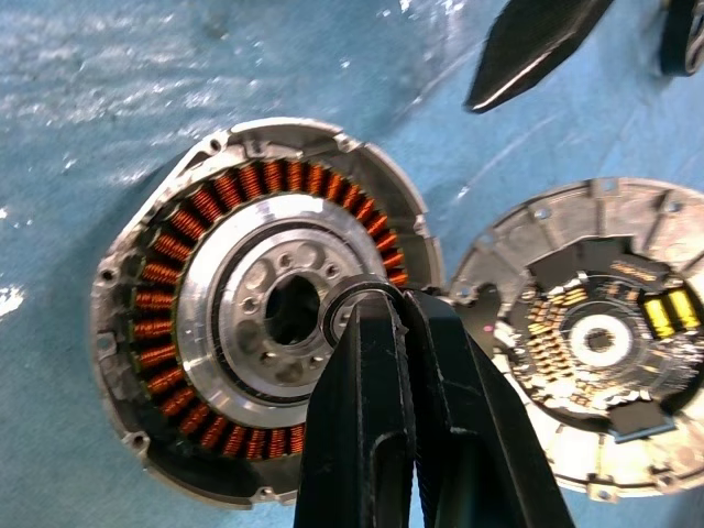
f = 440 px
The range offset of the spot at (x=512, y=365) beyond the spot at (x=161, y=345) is 0.029 metres.
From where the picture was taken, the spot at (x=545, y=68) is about 0.115 metres away.
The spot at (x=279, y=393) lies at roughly 0.107 metres from the camera.
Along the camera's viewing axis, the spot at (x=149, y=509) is 0.117 metres out.
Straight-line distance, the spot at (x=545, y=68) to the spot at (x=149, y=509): 0.159 metres.
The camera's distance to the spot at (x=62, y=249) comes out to 0.101 metres.
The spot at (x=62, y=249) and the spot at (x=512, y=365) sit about 0.123 metres from each other.
